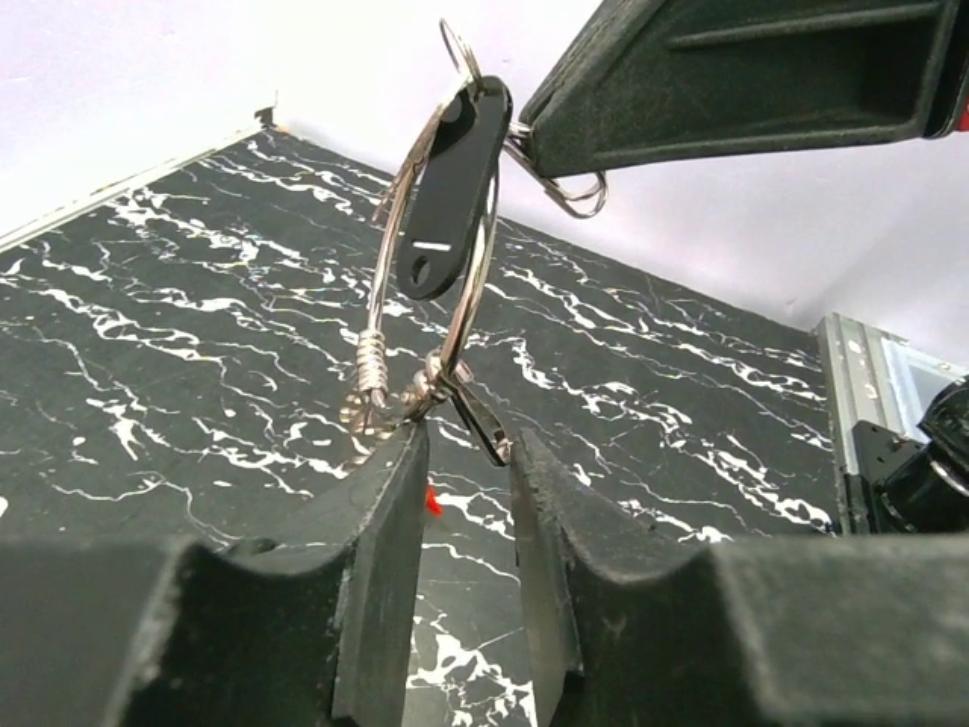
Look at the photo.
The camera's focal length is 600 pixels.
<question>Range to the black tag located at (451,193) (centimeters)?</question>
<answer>It's about 12.3 centimeters away.</answer>
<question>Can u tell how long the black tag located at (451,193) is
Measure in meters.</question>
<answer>That's around 0.049 meters.</answer>
